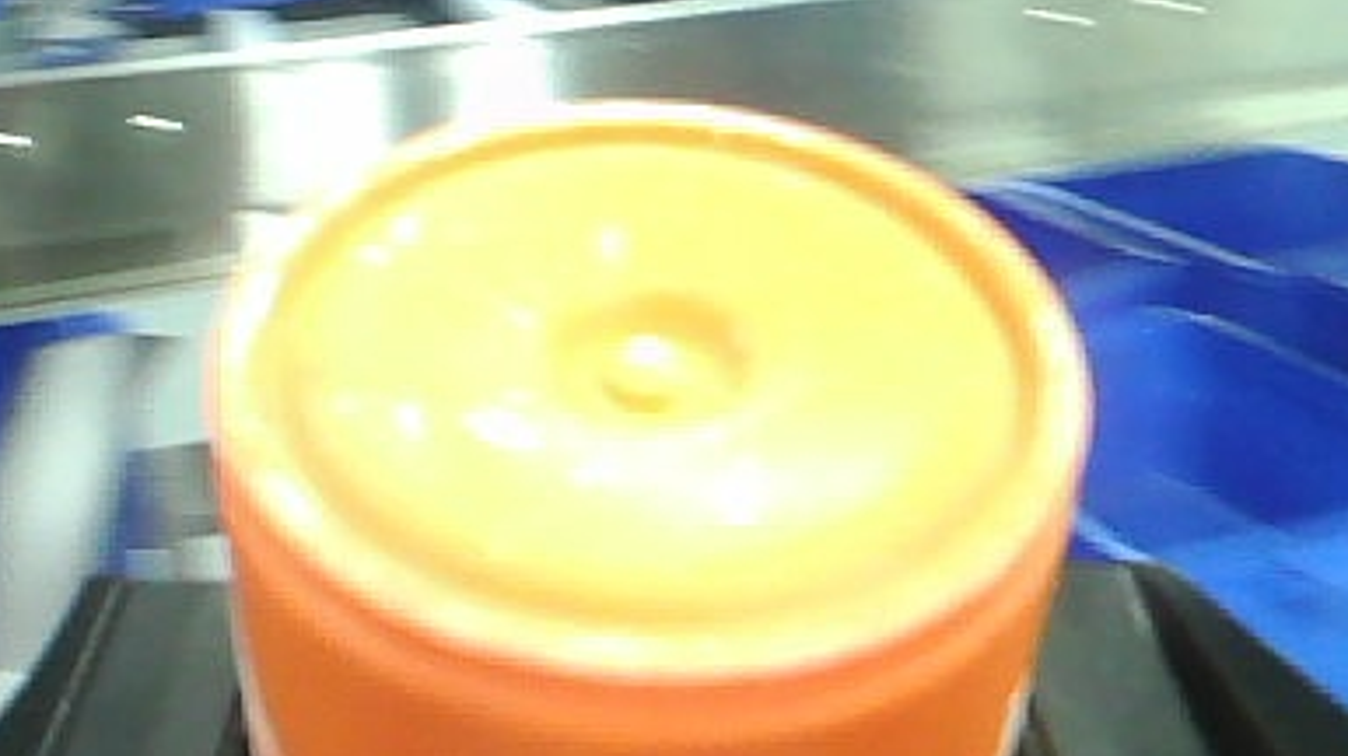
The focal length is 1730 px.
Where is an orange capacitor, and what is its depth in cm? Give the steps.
Position in the image: (645, 488)
Edge pixels: (236, 607), (1048, 607)
Apparent size = 1048 - 236 = 812 px
True size ~ 4.0 cm
Depth = focal length * true size / apparent size = 1730 * 4.0 / 812 = 8.5 cm
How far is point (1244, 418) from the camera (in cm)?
142.1
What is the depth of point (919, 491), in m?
0.082
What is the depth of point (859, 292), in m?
0.094
